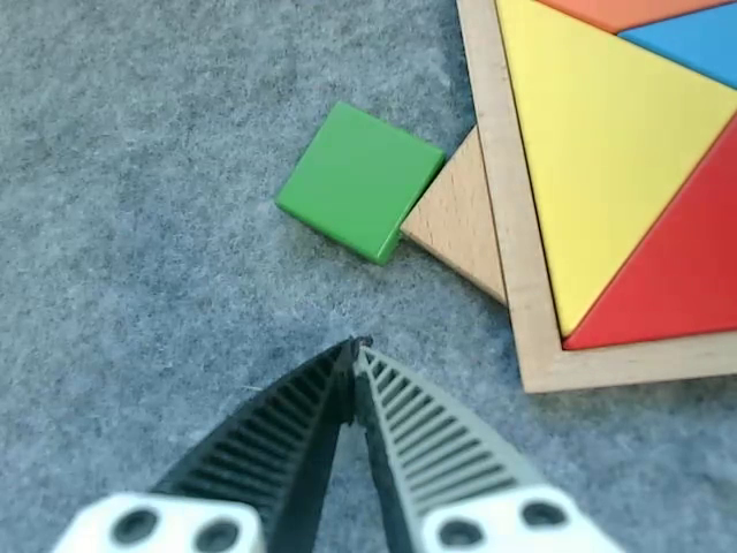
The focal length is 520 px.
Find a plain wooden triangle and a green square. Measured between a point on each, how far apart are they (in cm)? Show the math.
Plain wooden triangle: pixel (460, 219), depth ~ 13.8 cm
Green square: pixel (359, 182), depth ~ 14.5 cm
Gap in the image plane ~ 2.9 cm
Depth gap = 14.5 - 13.8 = 0.7 cm
Total distance = sqrt(gap in the image plane**2 + depth gap**2) = sqrt(2.9**2 + 0.7**2) = 3.0 cm
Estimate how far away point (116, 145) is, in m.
0.184
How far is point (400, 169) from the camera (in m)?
0.143
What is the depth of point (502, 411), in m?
0.135
